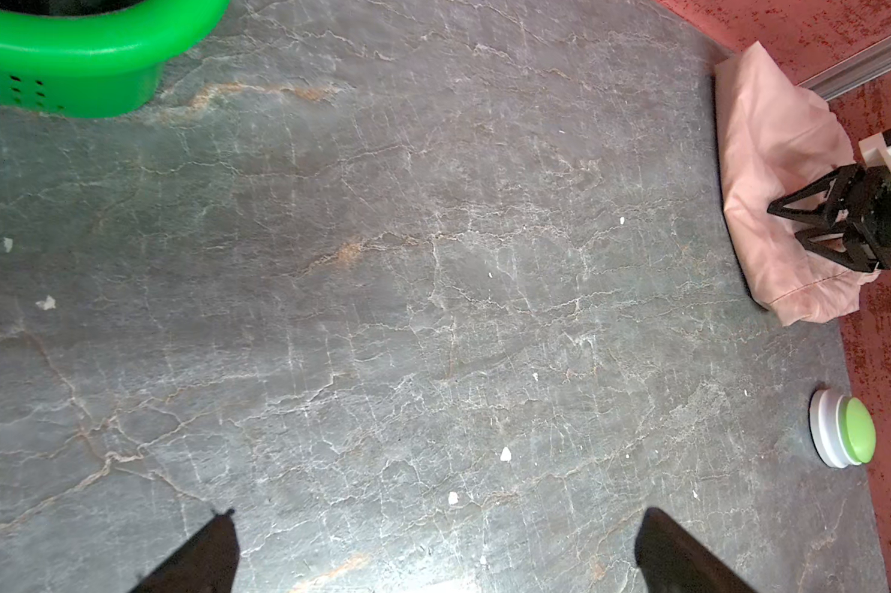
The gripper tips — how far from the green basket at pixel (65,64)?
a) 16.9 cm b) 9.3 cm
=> a
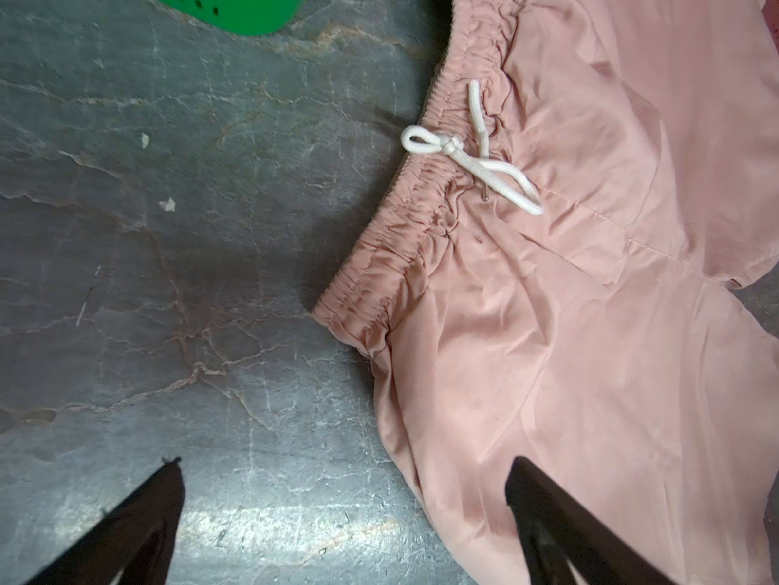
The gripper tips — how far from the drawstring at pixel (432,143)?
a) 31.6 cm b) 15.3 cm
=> b
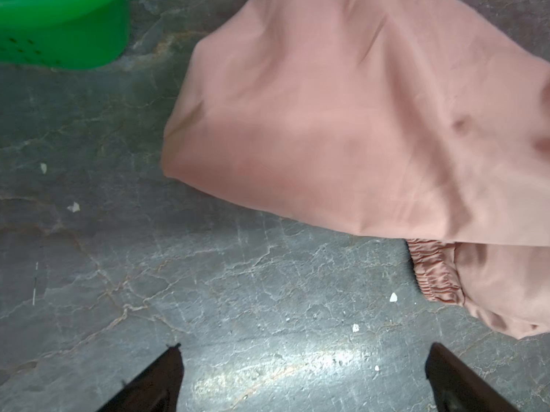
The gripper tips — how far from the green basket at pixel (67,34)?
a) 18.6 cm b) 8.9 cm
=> a
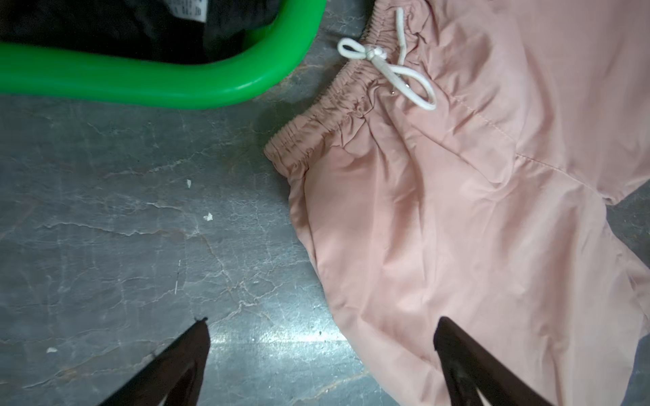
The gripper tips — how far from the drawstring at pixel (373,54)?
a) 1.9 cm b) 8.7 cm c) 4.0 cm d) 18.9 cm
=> d
